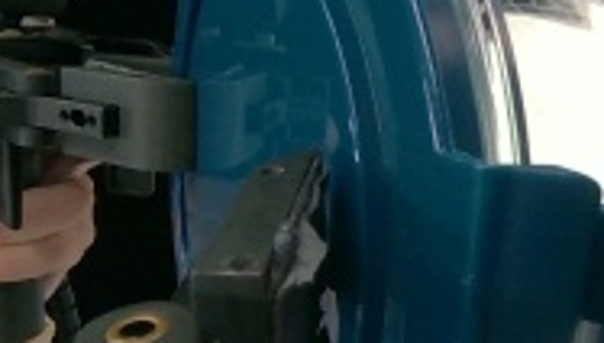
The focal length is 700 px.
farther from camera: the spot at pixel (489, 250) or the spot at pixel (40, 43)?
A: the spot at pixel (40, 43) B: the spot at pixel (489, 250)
A
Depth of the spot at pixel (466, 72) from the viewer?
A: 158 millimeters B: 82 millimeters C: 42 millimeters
B
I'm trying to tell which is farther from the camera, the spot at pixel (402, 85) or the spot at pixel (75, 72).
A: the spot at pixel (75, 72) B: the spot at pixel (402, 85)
A
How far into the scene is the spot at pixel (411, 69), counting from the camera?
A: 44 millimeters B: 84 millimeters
B
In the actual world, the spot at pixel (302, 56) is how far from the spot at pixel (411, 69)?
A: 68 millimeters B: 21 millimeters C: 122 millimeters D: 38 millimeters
D
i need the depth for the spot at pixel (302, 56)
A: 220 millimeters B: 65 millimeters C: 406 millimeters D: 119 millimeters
D
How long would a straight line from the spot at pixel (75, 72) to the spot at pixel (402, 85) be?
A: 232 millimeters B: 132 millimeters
B
